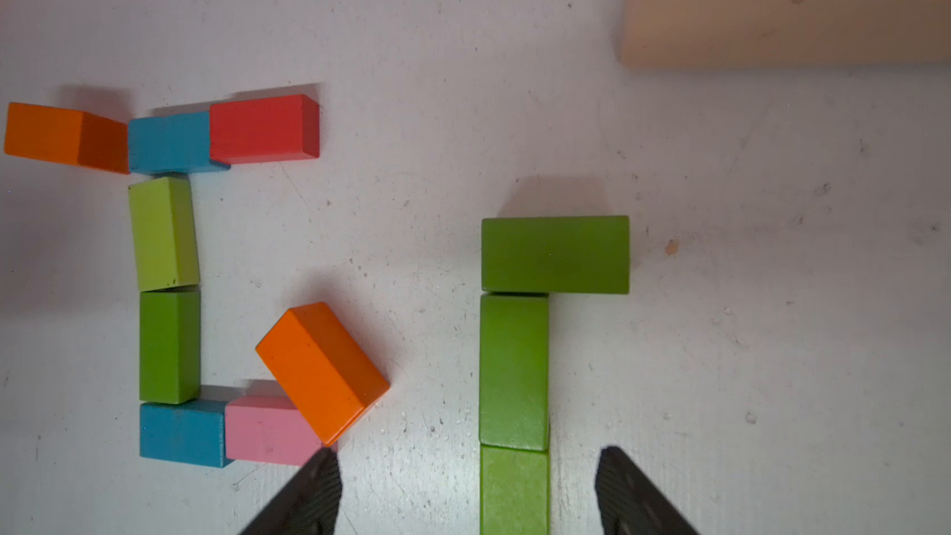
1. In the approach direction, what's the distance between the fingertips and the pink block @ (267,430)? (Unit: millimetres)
about 79 millimetres
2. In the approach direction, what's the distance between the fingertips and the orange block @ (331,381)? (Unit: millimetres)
about 73 millimetres
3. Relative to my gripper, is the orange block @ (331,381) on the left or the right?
left
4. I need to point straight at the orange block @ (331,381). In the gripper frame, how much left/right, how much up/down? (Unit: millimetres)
69 millimetres left, then 44 millimetres down
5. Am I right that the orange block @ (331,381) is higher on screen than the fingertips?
yes
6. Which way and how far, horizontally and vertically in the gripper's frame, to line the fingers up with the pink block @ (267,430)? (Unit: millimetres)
112 millimetres left, then 83 millimetres down
